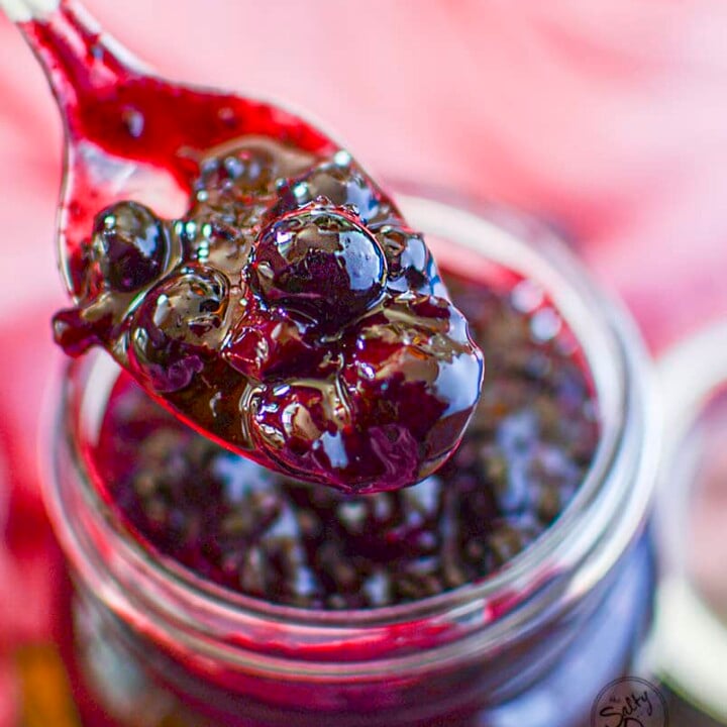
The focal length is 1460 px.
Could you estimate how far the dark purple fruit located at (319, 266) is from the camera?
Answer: about 14.0 cm
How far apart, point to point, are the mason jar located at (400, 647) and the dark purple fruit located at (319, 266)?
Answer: about 4.8 cm
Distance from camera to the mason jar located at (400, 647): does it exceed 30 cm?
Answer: no
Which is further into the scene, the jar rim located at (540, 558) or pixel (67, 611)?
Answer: pixel (67, 611)
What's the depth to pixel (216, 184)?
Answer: about 16.5 cm
